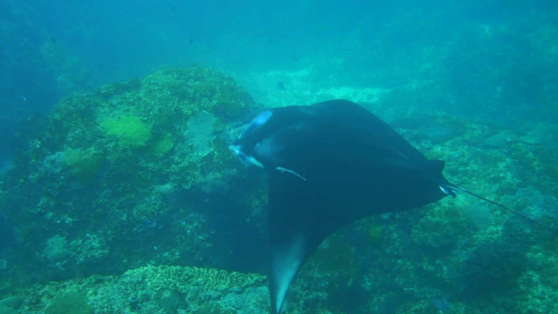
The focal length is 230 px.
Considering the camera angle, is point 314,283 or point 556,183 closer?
point 314,283

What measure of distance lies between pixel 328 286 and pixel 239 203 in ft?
6.95

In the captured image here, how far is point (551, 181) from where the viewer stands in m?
5.11

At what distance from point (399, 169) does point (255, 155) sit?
7.38ft

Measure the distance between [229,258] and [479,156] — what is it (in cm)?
660

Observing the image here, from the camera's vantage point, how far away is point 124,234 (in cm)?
422

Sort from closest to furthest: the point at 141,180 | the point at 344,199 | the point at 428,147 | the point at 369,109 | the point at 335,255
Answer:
1. the point at 344,199
2. the point at 335,255
3. the point at 141,180
4. the point at 428,147
5. the point at 369,109

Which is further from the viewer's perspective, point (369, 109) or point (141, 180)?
point (369, 109)

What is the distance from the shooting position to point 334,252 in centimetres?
387

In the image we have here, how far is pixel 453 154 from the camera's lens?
20.6 feet

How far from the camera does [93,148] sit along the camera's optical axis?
4.65 meters

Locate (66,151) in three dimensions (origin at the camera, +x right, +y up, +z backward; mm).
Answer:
(-4205, 99, -4637)

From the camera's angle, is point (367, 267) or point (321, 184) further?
point (367, 267)

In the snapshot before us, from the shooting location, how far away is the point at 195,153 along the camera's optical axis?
16.9 feet

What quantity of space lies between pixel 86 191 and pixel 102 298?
1.98 meters

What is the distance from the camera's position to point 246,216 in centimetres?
450

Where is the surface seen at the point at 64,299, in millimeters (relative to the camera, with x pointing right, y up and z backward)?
(-3066, -2043, -3346)

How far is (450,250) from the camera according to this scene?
4098 mm

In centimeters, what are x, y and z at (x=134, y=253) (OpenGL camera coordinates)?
(-259, -171, -417)

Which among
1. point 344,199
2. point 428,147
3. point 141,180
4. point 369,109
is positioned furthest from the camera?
point 369,109

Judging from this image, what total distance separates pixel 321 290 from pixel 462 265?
242 cm

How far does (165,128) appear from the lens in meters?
5.32

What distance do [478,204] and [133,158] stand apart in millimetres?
6974
